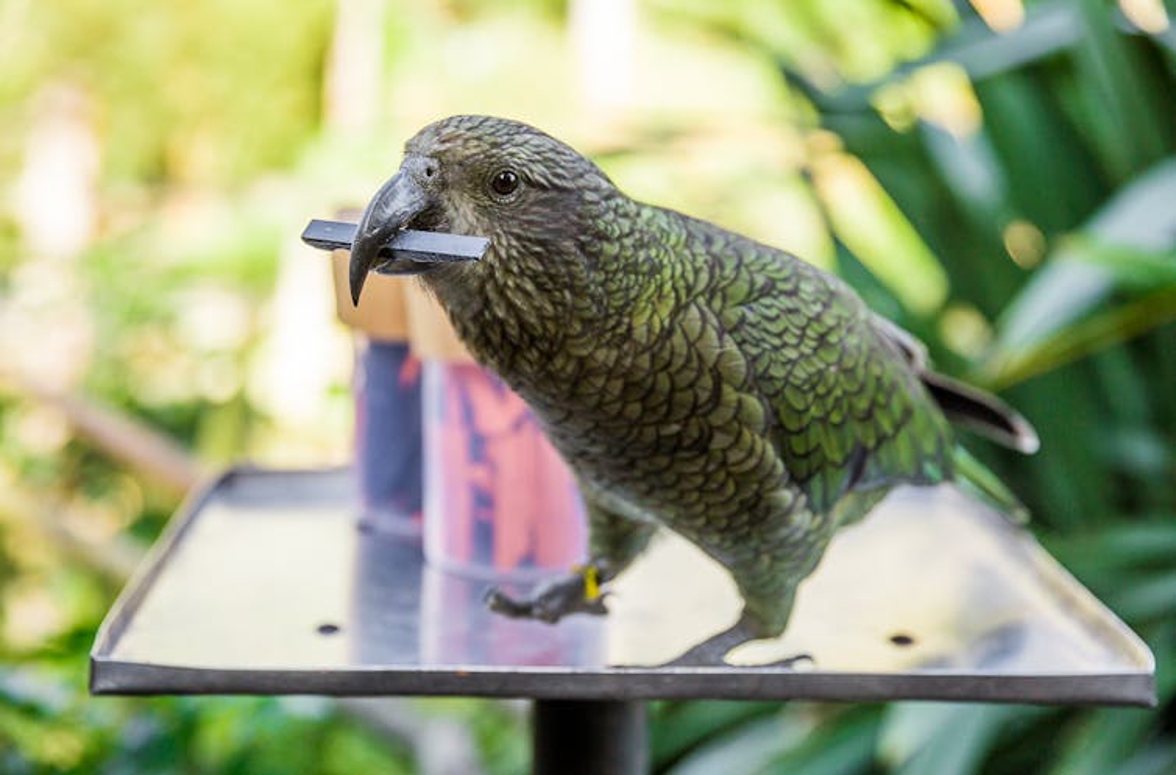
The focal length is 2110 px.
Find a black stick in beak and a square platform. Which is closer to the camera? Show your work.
Black stick in beak: pixel (392, 237), depth ≈ 73.7 cm
Square platform: pixel (434, 626), depth ≈ 88.9 cm
Compare the depths: 73.7 < 88.9
Answer: black stick in beak
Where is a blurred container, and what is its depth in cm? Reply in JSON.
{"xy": [488, 470], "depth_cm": 95.9}
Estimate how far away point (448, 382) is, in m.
0.953
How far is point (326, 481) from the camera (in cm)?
112.3
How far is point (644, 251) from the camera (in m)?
0.796
